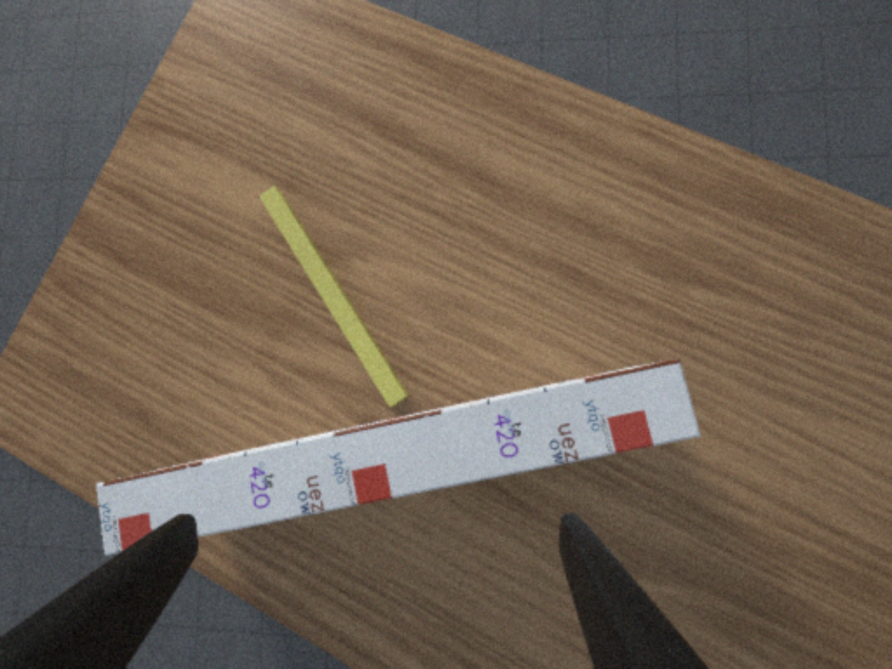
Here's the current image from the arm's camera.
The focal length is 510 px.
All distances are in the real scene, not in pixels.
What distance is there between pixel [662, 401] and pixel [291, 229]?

18.7 centimetres

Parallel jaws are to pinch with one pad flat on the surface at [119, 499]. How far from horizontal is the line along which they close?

90 degrees

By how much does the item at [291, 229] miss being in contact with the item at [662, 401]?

0.6 centimetres

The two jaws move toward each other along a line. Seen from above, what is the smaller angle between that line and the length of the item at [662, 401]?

12 degrees

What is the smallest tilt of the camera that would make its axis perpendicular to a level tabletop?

9 degrees

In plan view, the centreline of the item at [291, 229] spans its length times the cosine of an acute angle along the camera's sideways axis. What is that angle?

57 degrees

